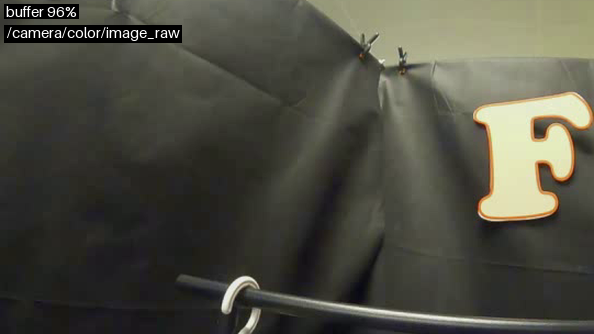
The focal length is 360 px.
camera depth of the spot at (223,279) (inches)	17.2
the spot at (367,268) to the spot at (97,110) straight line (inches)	22.2
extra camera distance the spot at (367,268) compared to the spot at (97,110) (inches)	12.0
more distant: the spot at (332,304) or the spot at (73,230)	spot at (73,230)
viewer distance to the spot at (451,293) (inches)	22.3
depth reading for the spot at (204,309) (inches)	15.8
